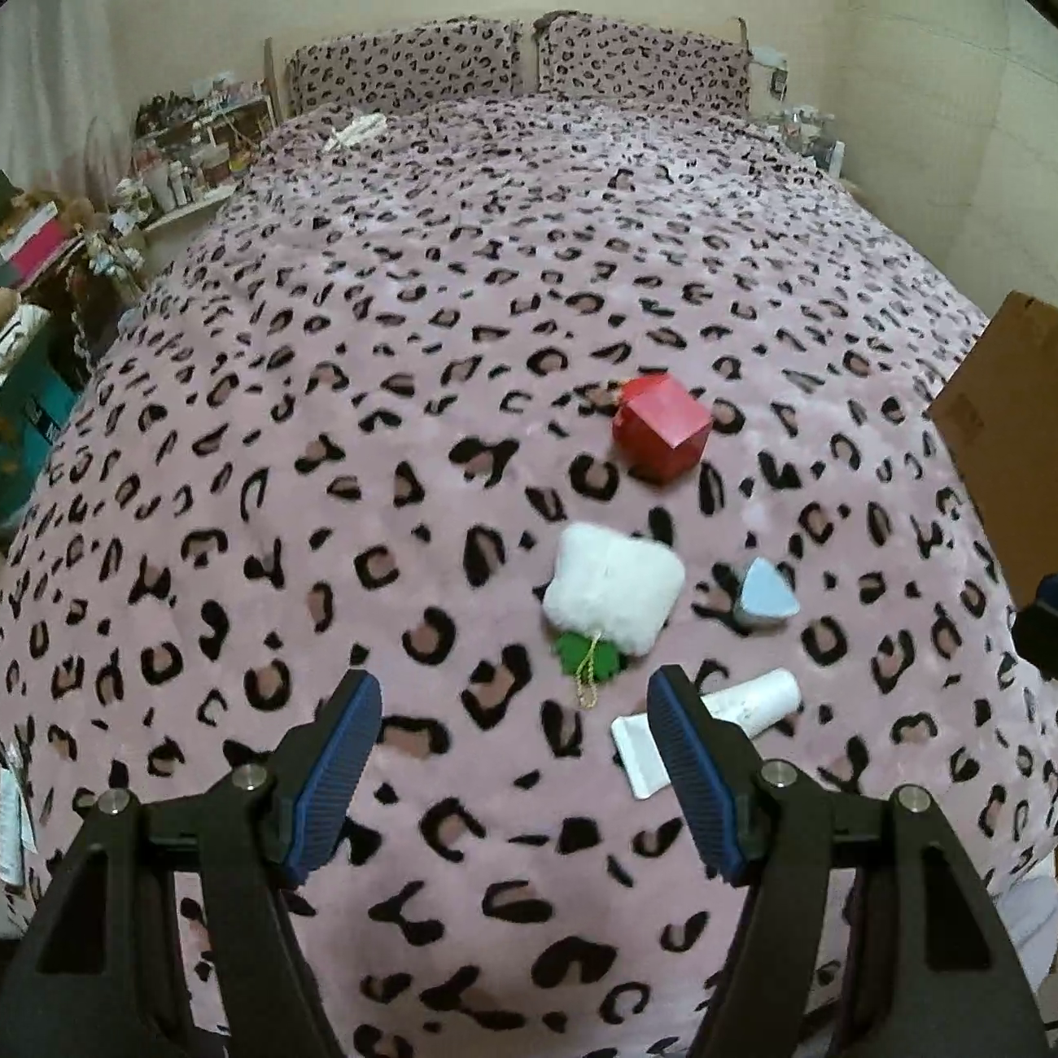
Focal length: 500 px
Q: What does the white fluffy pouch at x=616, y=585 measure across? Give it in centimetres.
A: 6.8
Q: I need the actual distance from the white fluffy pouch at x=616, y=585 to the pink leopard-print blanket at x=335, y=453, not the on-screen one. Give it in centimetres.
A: 21.7
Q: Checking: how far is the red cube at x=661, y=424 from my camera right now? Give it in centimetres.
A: 29.0
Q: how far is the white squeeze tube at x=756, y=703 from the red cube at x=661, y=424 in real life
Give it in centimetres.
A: 17.2
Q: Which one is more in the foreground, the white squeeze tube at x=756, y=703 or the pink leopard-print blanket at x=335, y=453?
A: white squeeze tube
